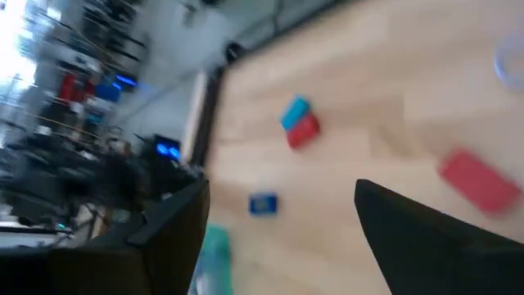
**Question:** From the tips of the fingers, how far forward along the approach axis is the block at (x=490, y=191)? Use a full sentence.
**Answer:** Depth-wise, along the approach, the block at (x=490, y=191) lies in front of the fingers by 4.7 in.

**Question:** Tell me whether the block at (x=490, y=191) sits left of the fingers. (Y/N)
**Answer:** N

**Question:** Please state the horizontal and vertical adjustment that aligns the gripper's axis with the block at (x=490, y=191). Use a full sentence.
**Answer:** The gripper should go 7.9 in to the right and 2.7 in down.

